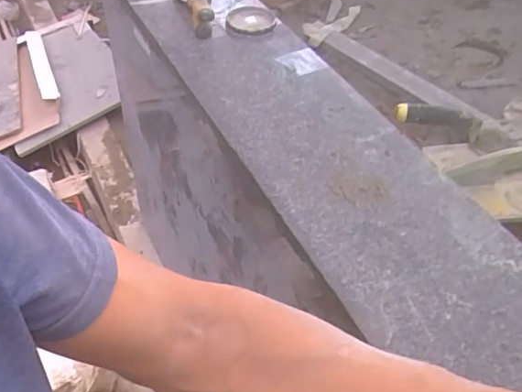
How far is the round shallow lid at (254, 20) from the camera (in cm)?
89.4
